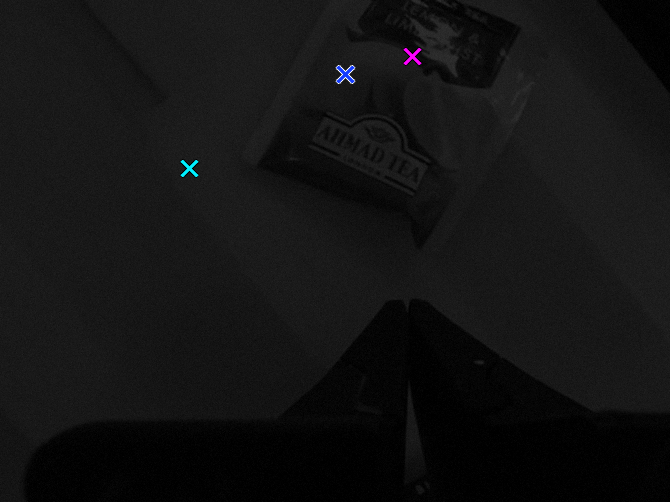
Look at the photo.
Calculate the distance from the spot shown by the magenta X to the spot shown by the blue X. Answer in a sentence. It comes to 2.0 centimetres.
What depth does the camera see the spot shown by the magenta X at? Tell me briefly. 13.0 centimetres from the camera.
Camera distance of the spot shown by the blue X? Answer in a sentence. The depth is 13.1 centimetres.
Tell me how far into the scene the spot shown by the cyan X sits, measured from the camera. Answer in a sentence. The depth is 13.4 centimetres.
